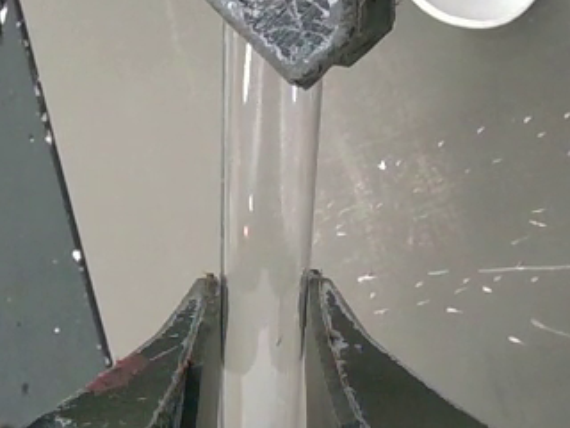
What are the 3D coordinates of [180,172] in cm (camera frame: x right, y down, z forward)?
(-4.2, -1.7, 28.3)

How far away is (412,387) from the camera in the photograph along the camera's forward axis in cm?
8.9

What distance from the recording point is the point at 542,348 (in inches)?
9.15

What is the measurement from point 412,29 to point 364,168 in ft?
0.174

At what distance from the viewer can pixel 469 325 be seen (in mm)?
241

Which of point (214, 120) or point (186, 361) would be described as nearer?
point (186, 361)

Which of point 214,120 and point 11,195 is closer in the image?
point 214,120

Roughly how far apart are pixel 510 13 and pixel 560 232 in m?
0.074

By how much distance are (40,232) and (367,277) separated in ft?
0.479

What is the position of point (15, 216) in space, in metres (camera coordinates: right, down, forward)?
(-0.119, 0.001, 0.308)

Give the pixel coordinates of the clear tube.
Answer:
(269, 188)

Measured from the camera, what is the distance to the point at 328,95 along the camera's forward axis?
262 mm

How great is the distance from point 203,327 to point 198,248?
6.52 inches

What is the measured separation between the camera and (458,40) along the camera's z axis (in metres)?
0.246

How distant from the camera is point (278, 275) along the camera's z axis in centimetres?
14.6

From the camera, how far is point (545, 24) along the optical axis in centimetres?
23.5

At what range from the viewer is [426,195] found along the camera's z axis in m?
0.248

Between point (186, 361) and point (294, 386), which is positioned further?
point (294, 386)
